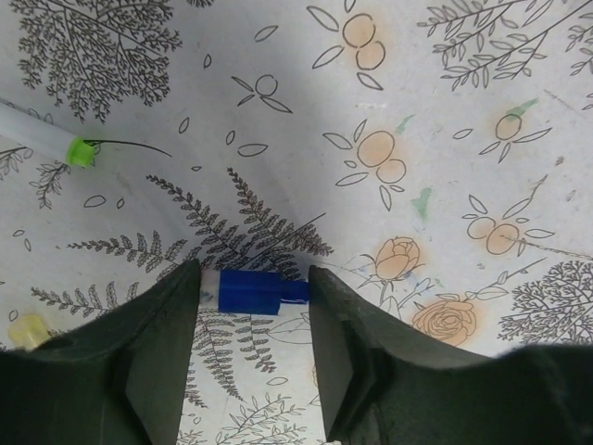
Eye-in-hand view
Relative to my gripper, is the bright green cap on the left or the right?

Left

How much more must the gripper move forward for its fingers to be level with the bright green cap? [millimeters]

~19 mm

